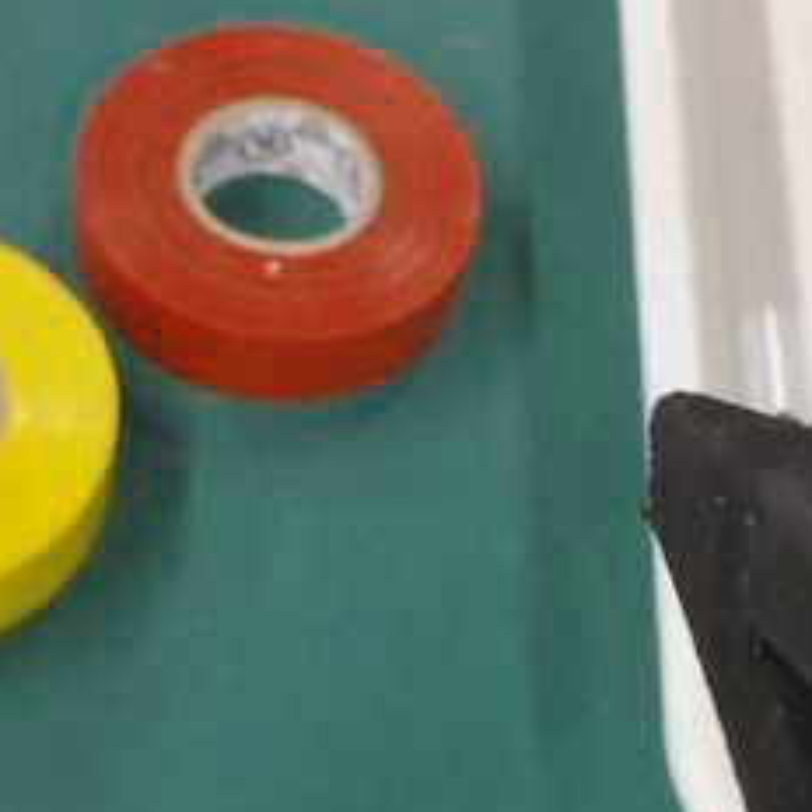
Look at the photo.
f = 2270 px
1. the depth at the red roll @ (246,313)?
Somewhere near 380 mm.
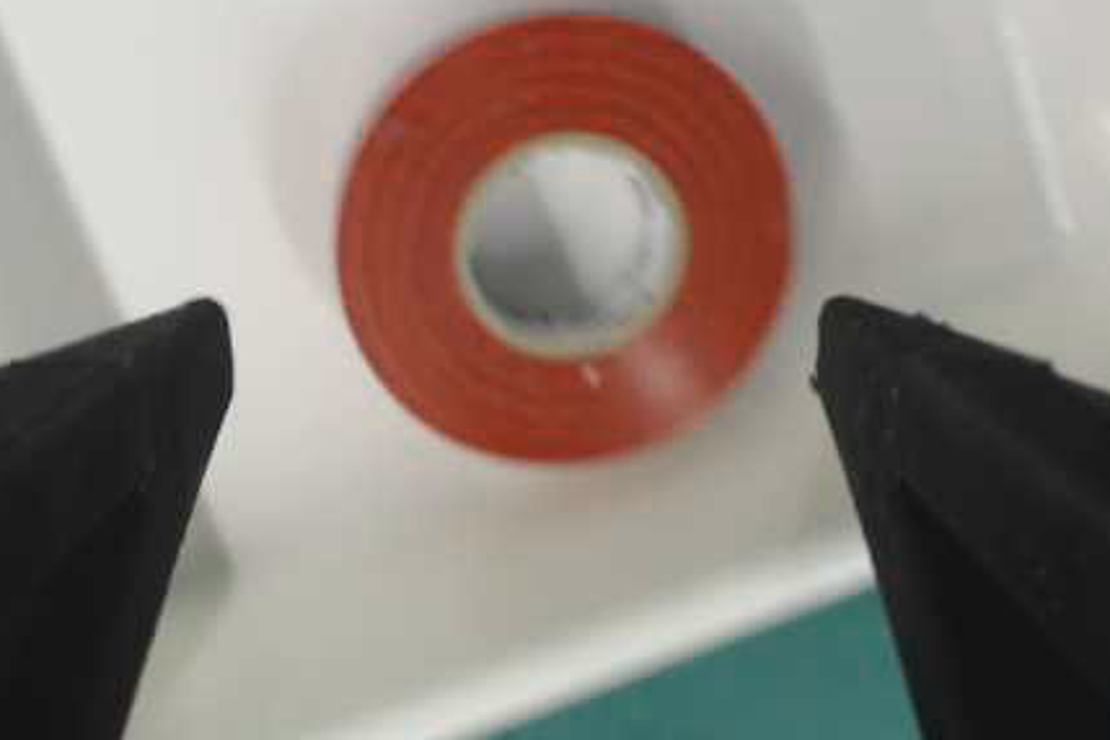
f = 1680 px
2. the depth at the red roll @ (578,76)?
Somewhere near 264 mm.
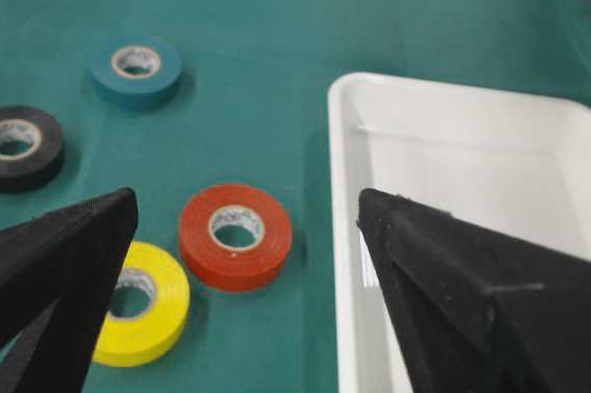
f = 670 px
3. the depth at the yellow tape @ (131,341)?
Somewhere near 365 mm.
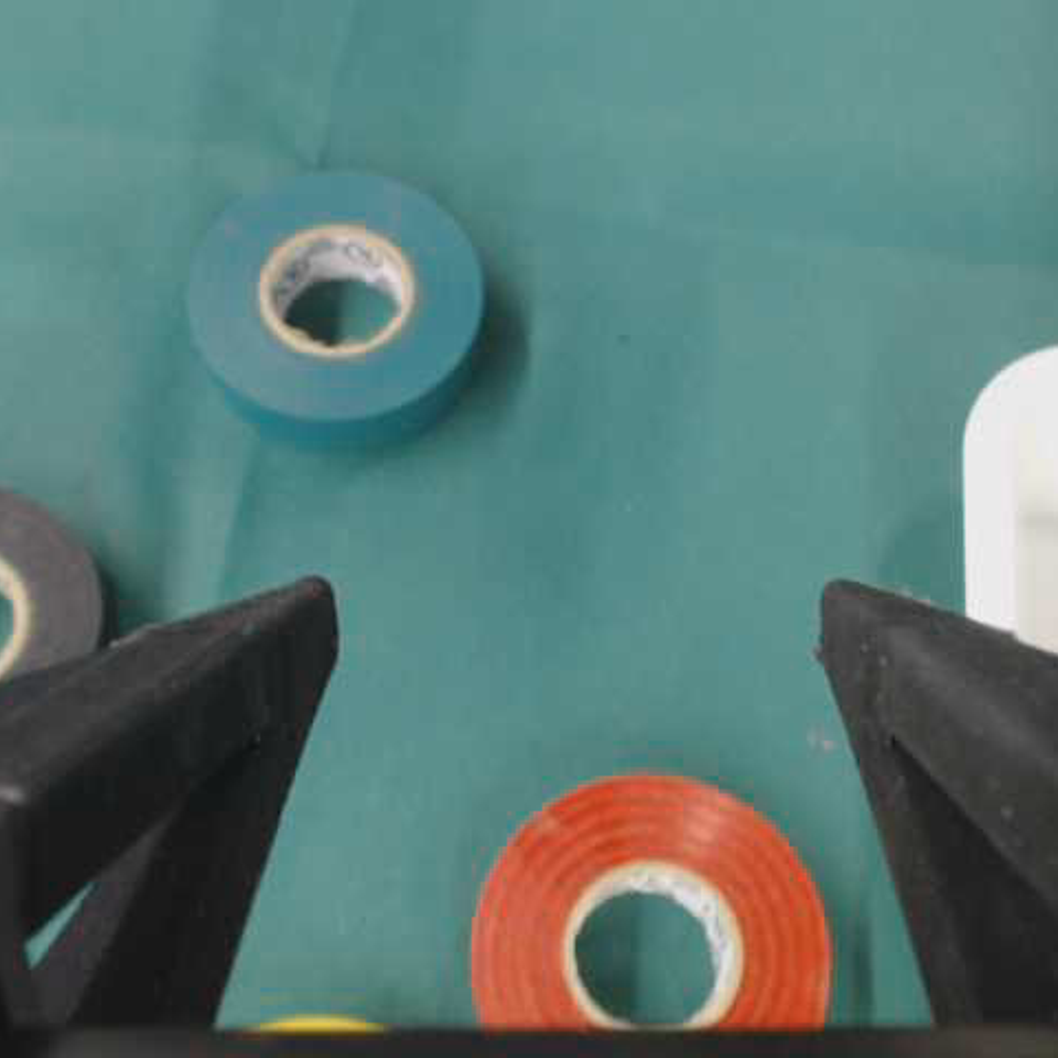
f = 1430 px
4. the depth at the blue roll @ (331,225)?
Somewhere near 341 mm.
